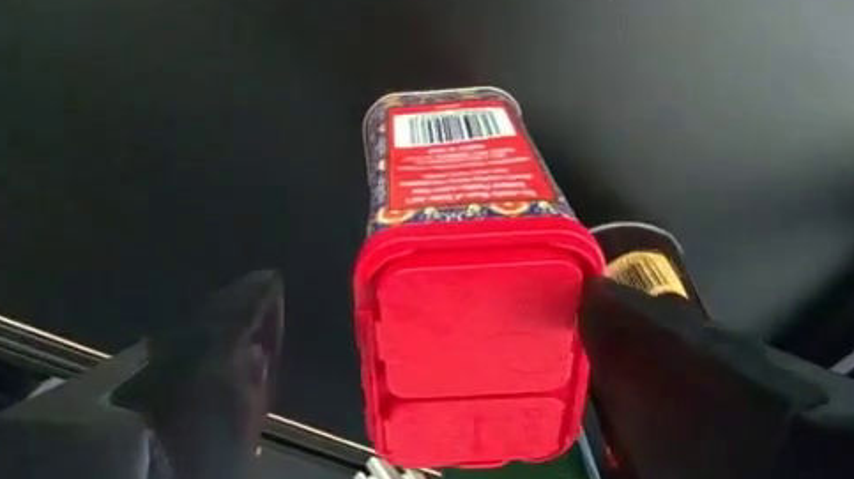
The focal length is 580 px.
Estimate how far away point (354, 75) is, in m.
0.17
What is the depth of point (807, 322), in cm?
21.5
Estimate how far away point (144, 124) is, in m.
0.18
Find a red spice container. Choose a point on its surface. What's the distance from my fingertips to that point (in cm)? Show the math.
Where the fingertips would meet: pixel (439, 295), depth ≈ 10.9 cm
Red spice container: pixel (476, 296), depth ≈ 10.2 cm
Ahead = object depth - fingertip depth = 10.2 - 10.9 = -0.7 cm
Right of the fingertips ≈ 0.6 cm
Down from the fingertips ≈ -0.1 cm
Straight-line distance = sqrt(ahead^2 + right^2 + down^2) = sqrt((-0.7)^2 + 0.6^2 + (-0.1)^2) = 0.9 cm
